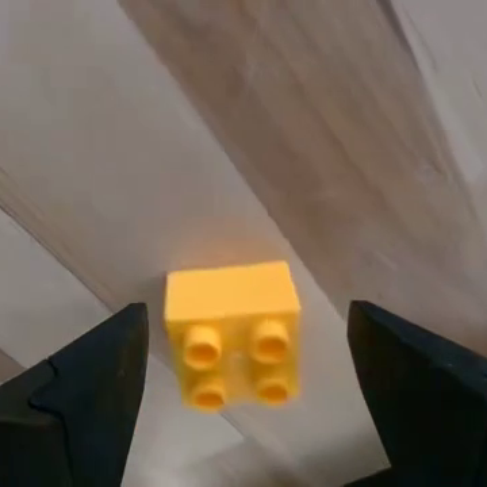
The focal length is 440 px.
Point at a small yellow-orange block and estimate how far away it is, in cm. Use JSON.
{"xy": [230, 336], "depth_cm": 10.3}
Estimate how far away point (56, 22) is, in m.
0.087
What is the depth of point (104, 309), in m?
0.126
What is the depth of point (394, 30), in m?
0.089
